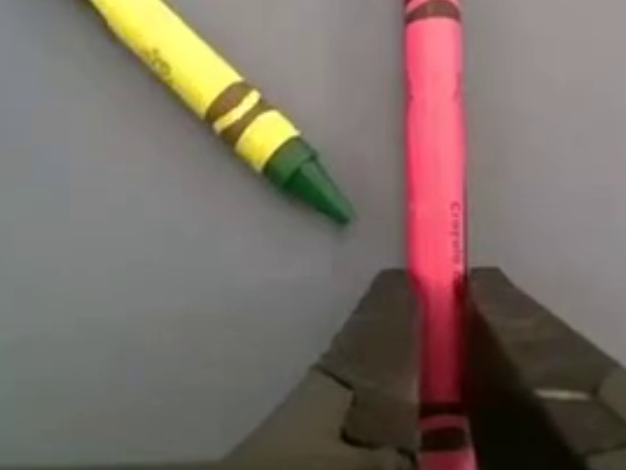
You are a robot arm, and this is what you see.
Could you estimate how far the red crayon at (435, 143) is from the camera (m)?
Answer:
About 0.105 metres.
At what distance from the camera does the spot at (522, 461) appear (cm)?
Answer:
About 7.4 centimetres.
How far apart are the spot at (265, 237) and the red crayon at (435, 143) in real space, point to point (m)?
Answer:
About 0.028 metres.
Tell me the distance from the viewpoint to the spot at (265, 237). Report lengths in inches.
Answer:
About 4.4 inches.
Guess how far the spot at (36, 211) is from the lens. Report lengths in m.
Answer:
About 0.113 metres.
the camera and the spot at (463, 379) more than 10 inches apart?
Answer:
No.
